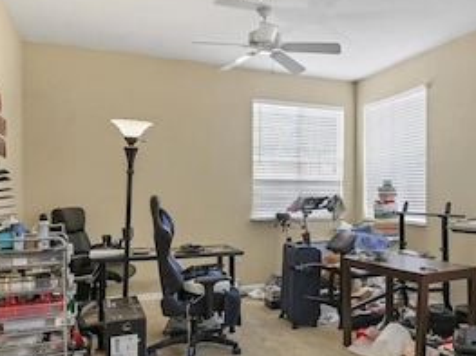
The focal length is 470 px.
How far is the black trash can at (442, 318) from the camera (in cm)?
362.3
